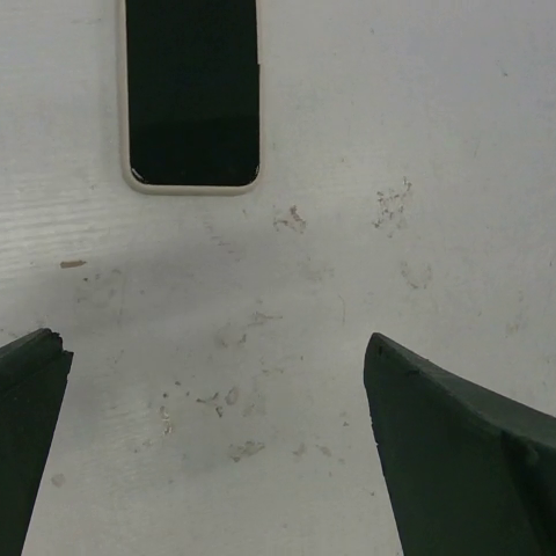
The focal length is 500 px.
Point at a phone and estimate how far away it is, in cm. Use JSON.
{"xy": [191, 66], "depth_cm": 25.6}
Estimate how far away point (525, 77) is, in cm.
33.8
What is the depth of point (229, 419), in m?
0.281
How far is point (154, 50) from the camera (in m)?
0.249
